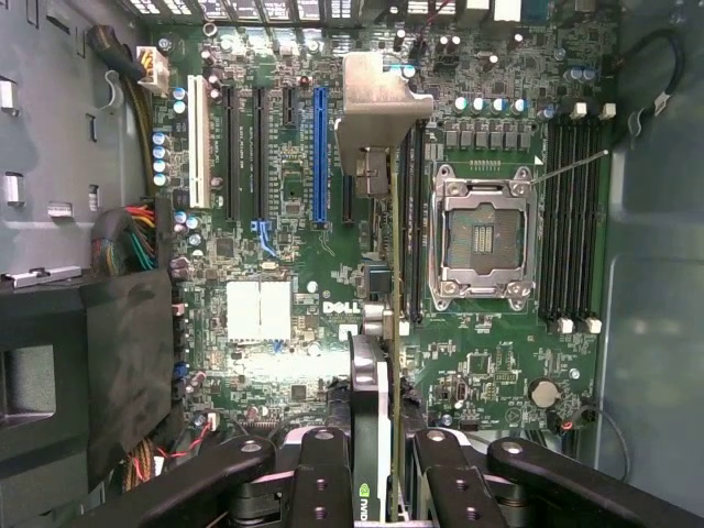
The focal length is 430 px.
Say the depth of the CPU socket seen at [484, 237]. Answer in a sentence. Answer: The CPU socket seen at [484, 237] is at a depth of 30.6 cm.
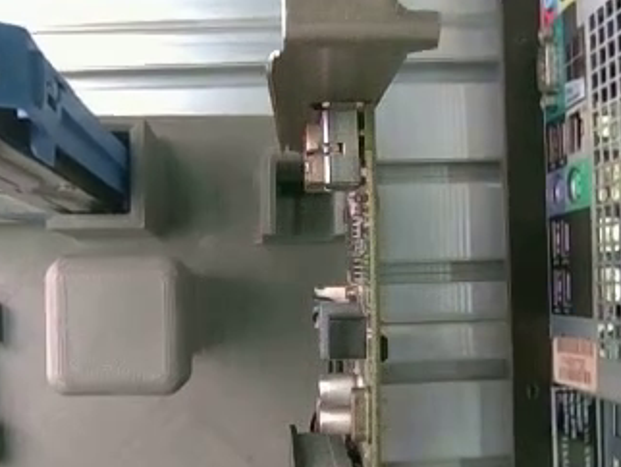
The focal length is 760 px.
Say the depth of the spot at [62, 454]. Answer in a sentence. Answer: The spot at [62, 454] is at a depth of 28.5 cm.
